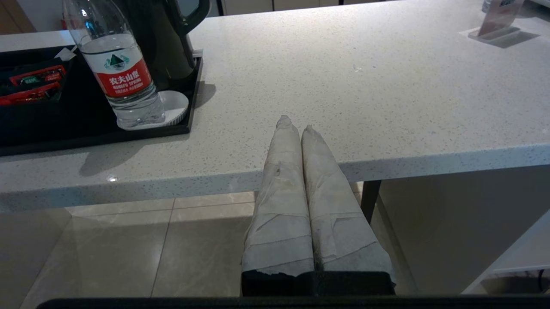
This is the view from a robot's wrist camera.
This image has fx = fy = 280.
Question: Tell me how far into the scene the surface at <205, 241> sits, measured from the camera.
A: 72 inches
B: 47 inches
Answer: B

Question: Roughly how far is the surface at <446, 23> from the surface at <265, 110> in the actual scene?
A: 19 inches
B: 11 inches
Answer: A

Question: depth of the surface at <108, 171>
A: 28 inches
B: 13 inches
Answer: B

Question: Check whether the distance from the camera to the surface at <446, 23> exceeds 40 inches.
A: Yes
B: No
Answer: B

